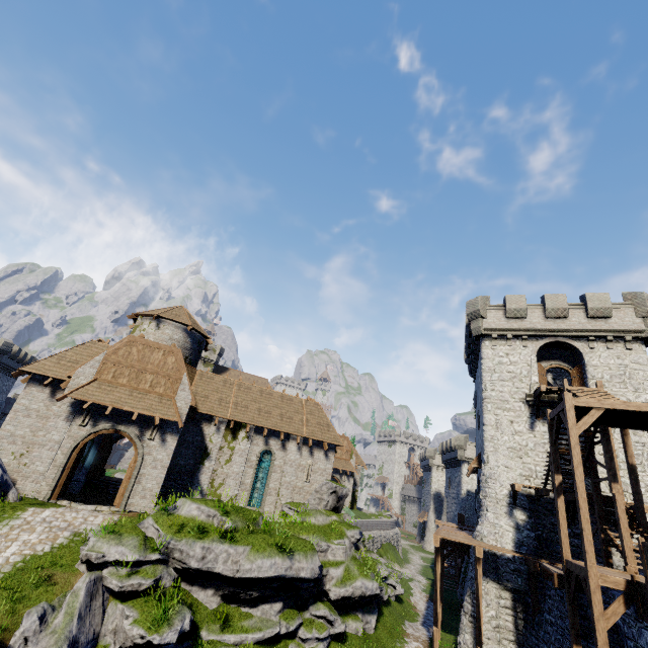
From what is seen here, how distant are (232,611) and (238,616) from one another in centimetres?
33

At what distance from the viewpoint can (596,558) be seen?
1759cm

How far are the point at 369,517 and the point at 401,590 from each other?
18598mm

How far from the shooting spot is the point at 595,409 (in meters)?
12.6

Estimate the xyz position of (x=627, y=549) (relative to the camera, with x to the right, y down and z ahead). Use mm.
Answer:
(11845, 8800, 12656)

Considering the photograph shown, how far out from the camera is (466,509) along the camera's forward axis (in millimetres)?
42625

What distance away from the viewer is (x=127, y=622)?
1066cm

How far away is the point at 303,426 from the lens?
2556 centimetres

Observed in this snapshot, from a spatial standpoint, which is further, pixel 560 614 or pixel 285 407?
pixel 285 407

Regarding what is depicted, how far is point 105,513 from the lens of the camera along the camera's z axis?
16547 millimetres

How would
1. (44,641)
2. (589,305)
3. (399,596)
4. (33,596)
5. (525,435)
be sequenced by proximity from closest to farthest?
1. (44,641)
2. (33,596)
3. (525,435)
4. (589,305)
5. (399,596)

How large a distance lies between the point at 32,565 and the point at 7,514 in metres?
4.17

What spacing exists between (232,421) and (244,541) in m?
9.96

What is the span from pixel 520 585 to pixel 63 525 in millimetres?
22812

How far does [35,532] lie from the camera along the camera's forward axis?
514 inches

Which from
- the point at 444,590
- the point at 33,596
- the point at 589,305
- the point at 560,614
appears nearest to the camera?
the point at 33,596

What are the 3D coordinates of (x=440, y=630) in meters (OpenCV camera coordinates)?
(7.88, 20.65, 21.84)

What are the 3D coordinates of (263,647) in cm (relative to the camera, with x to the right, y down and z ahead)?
(-246, 1323, 1325)

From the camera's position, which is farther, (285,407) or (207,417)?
(285,407)

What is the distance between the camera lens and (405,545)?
192ft

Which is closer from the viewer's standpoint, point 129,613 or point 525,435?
point 129,613

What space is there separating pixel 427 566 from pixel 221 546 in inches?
1598

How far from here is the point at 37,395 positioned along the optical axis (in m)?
19.5
